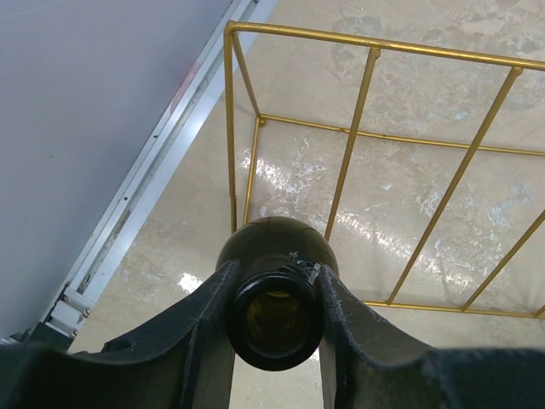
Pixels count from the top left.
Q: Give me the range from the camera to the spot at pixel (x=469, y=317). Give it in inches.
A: 15.9 in.
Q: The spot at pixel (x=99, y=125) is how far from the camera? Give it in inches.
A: 14.2 in.
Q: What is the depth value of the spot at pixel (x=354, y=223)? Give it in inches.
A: 16.2 in.
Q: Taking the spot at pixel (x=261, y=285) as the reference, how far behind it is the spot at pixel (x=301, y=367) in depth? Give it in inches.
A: 11.5 in.
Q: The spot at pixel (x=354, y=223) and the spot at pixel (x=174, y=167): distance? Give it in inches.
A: 8.5 in.
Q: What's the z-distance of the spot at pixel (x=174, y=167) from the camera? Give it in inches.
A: 16.9 in.
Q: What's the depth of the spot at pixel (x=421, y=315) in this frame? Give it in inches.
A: 16.0 in.
